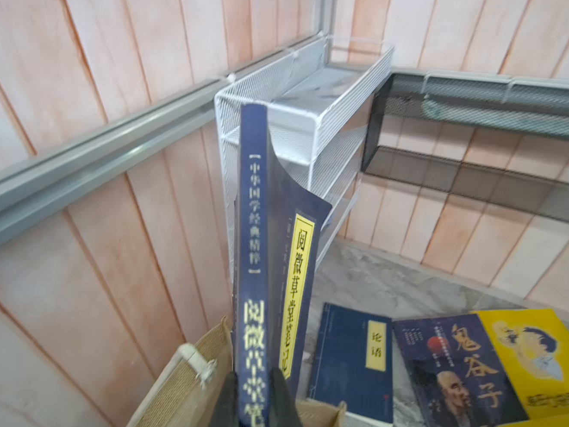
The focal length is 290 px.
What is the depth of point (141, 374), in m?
0.410
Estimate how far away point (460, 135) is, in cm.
52.2
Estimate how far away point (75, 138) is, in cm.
25.1
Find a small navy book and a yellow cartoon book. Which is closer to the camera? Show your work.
Small navy book: pixel (354, 349), depth: about 52.6 cm
Yellow cartoon book: pixel (558, 383), depth: about 45.6 cm
Depths: 45.6 < 52.6
Closer: yellow cartoon book
